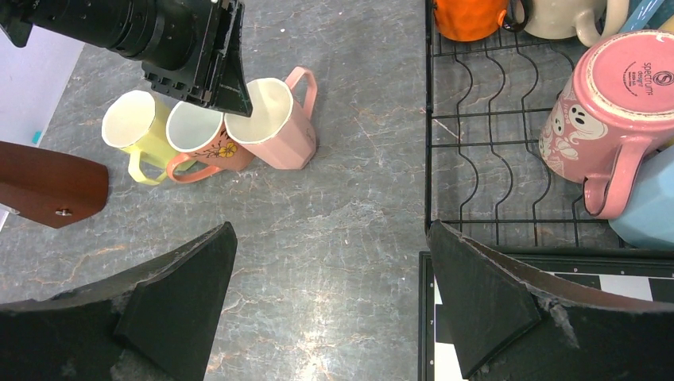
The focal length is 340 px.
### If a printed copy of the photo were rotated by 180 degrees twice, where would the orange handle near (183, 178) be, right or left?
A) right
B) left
B) left

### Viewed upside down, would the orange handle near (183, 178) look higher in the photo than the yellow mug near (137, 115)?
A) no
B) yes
B) yes

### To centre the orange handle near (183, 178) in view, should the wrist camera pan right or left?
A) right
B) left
B) left

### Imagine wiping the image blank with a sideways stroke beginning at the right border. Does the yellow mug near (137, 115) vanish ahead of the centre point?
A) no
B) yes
A) no

